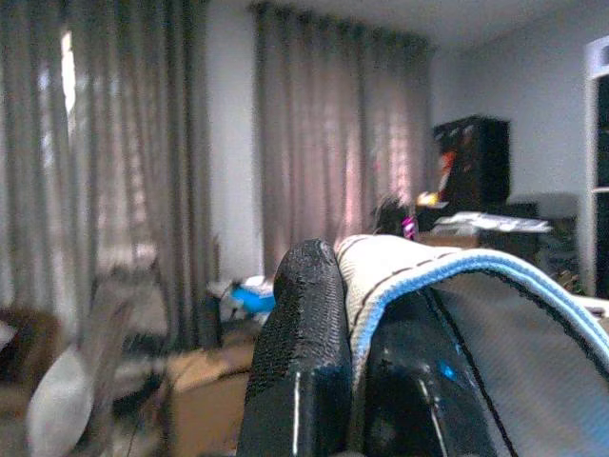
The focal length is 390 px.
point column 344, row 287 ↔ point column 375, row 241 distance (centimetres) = 2.1
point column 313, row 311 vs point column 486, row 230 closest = point column 313, row 311
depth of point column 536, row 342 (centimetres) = 7.8
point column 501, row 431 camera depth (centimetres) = 8.2
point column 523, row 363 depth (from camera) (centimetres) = 8.0
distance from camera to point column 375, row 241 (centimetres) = 9.0
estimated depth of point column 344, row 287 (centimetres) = 7.3
